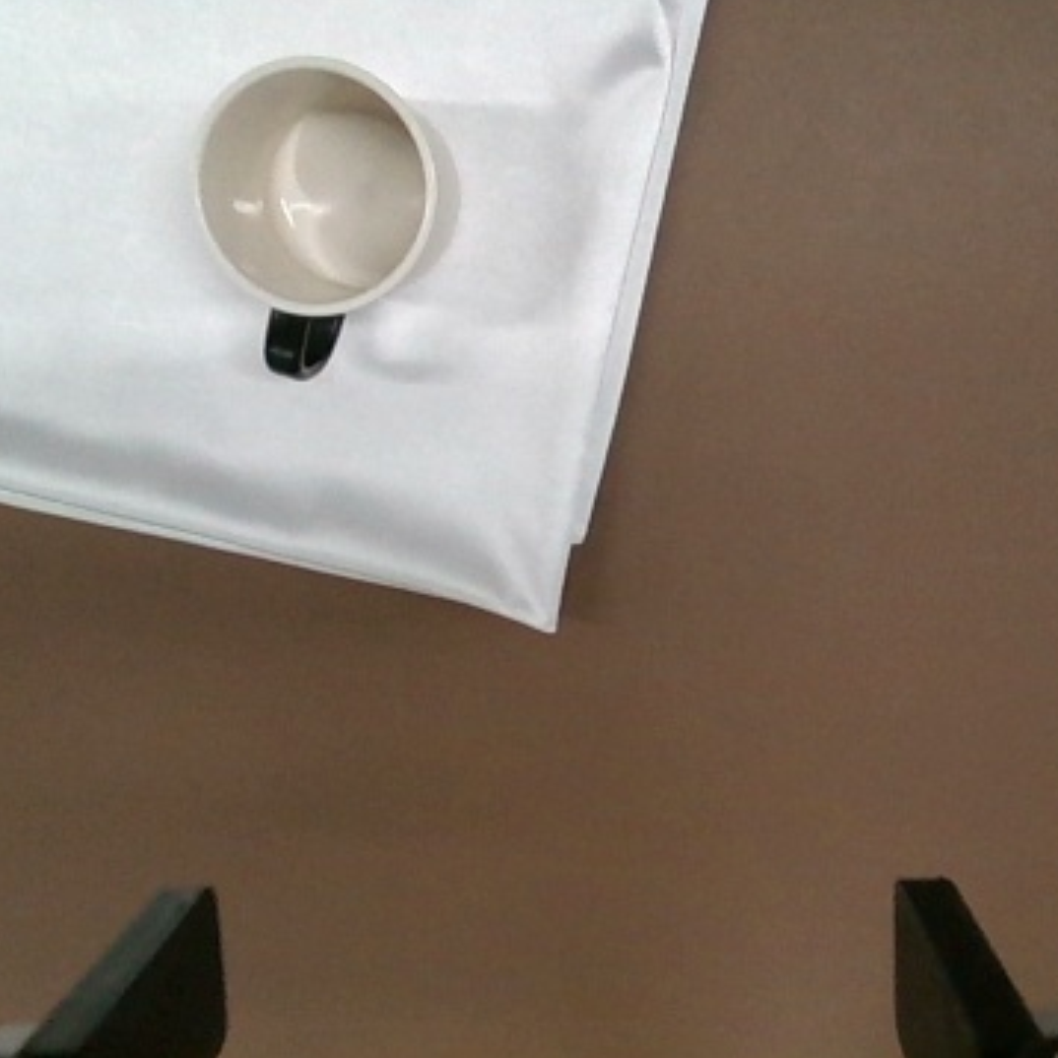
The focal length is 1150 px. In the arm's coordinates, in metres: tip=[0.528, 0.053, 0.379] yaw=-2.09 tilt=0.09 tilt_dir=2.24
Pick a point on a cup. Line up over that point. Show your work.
Cup: at (317, 169)
Going straight down, the gripper lands at: (631, 449)
Gap right in the image: about -0.140 m
Gap up in the image: about 0.130 m
Image right, in the arm's axes = (cos(yaw), sin(yaw)) = (cos(-2.09), sin(-2.09)) = (-0.496, -0.868)
Image up, in the arm's axes = (-sin(yaw), cos(yaw)) = (0.868, -0.496)
Move = gap right * image right + gap up * image up = -0.140 * (-0.496, -0.868) + 0.130 * (0.868, -0.496) = (0.182, 0.057) m
Goal = tip + move = (0.528, 0.053) + (0.182, 0.057) = (0.710, 0.110) m
Distance to move = sqrt(0.182^2 + 0.057^2) = 0.191 m
Lined up before the move (within 0.02 m)? 0.191 >= 0.02, so no
